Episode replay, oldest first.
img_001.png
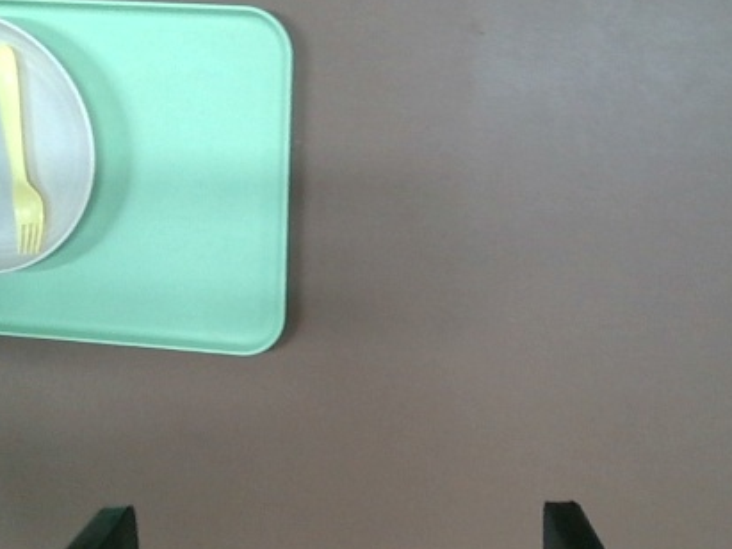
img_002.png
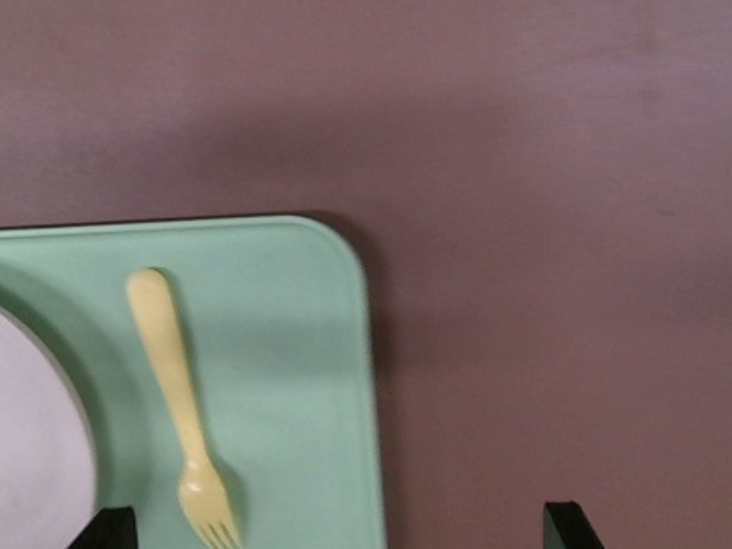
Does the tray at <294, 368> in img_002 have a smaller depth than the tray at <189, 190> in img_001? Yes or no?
Yes.
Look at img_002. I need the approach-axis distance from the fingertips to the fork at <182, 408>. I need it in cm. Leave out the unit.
18.6
